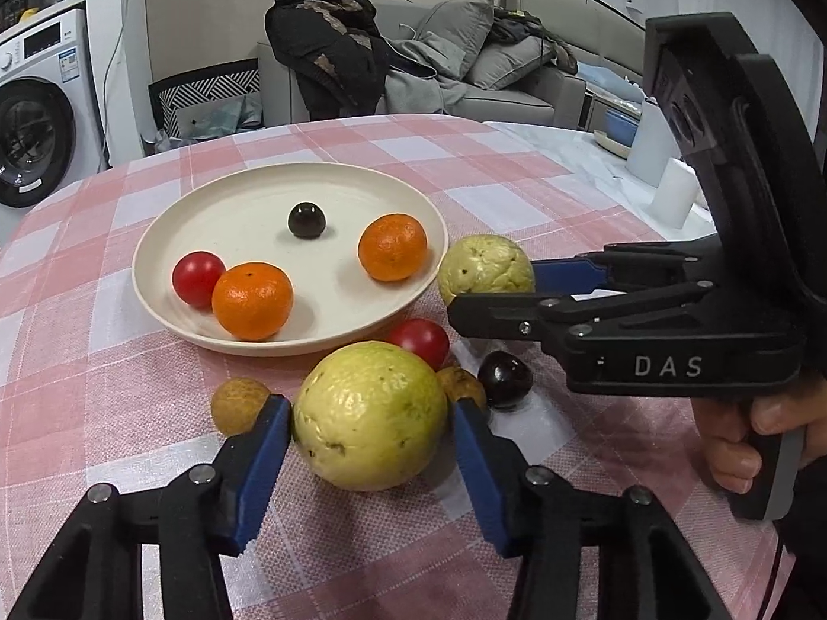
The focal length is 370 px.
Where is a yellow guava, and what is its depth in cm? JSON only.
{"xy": [372, 415], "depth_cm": 10.1}
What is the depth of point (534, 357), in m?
0.18
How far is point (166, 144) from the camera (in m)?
1.10
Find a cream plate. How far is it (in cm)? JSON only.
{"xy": [156, 294], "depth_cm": 18.3}
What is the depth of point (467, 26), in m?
1.14
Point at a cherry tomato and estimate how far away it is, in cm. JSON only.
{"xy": [197, 279], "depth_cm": 17.5}
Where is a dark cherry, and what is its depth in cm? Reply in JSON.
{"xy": [505, 379], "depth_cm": 14.8}
